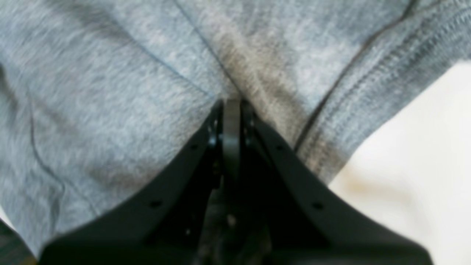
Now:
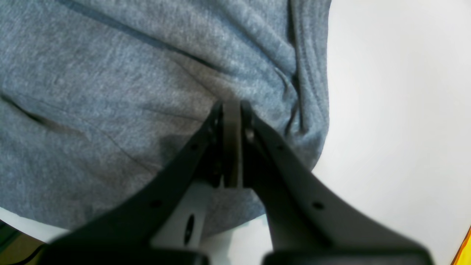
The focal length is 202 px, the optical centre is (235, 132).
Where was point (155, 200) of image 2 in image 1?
on the gripper
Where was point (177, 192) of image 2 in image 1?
on the gripper
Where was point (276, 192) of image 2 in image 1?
on the gripper
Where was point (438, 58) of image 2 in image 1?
out of view
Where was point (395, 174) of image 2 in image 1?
out of view
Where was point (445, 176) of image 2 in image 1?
out of view
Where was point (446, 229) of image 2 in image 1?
out of view
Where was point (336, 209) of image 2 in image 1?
on the gripper
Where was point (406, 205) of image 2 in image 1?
out of view
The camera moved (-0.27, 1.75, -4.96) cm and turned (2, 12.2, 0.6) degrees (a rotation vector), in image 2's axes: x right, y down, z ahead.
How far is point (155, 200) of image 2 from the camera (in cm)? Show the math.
Same point in image 1: it moves with the camera, so can't triangulate
Estimated depth: about 5.9 cm
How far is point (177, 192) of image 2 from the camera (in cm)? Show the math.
Same point in image 1: it moves with the camera, so can't triangulate
Estimated depth: about 6.2 cm
